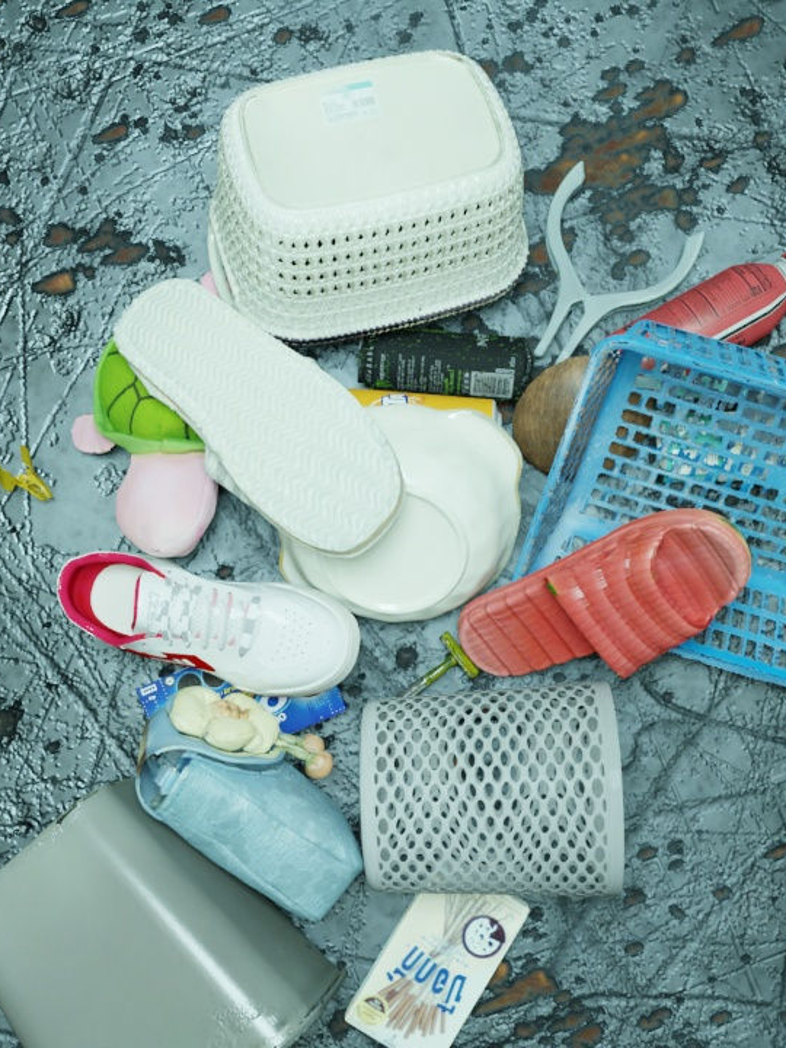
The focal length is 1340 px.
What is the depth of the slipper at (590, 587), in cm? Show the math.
Opposite edges: (478, 667), (742, 535)
Physical size across the line of sight ≈ 21.7 cm
Size in pixels = sqrt((742 - 478)^2 + (667 - 535)^2) = 295 px
Depth = focal length * physical size / size in pixels = 1340 * 21.7 / 295 = 98.6 cm
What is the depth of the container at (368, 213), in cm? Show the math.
Opposite edges: (210, 201), (524, 201)
Physical size across the line of sight ≈ 23.6 cm
Size in pixels = 524 - 210 = 314 px
Depth = focal length * physical size / size in pixels = 1340 * 23.6 / 314 = 100.7 cm
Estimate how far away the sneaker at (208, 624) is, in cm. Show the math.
Opposite edges: (58, 596), (359, 653)
Physical size across the line of sight ≈ 22.8 cm
Size in pixels = sqrt((359 - 58)^2 + (653 - 596)^2) = 306 px
Depth = focal length * physical size / size in pixels = 1340 * 22.8 / 306 = 99.8 cm
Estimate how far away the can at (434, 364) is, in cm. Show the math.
Opposite edges: (358, 354), (531, 370)
Physical size across the line of sight ≈ 13.8 cm
Size in pixels = sqrt((531 - 358)^2 + (370 - 354)^2) = 174 px
Depth = focal length * physical size / size in pixels = 1340 * 13.8 / 174 = 106.3 cm
